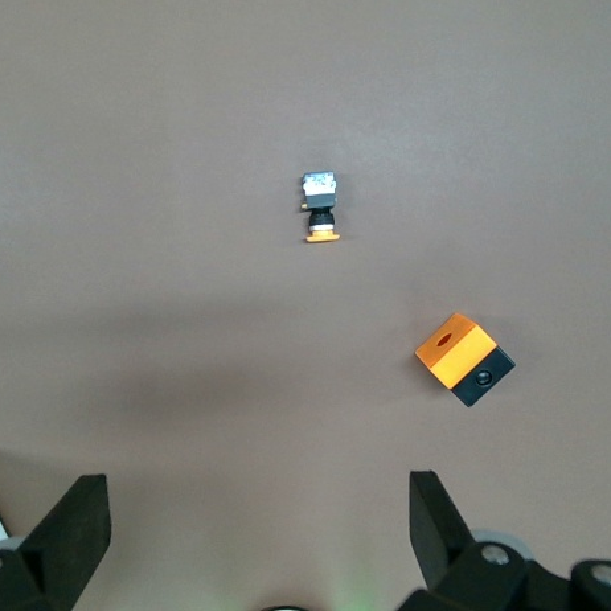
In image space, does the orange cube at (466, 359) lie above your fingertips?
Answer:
yes
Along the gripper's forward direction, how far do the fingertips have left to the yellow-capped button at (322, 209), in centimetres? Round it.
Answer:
43 cm
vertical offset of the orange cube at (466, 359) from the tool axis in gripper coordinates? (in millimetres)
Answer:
down by 54 mm
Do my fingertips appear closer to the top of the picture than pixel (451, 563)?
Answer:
yes
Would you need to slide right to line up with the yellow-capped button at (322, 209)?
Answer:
yes
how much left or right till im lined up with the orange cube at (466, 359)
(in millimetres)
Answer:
right by 202 mm
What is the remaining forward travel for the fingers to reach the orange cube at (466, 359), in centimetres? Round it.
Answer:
38 cm
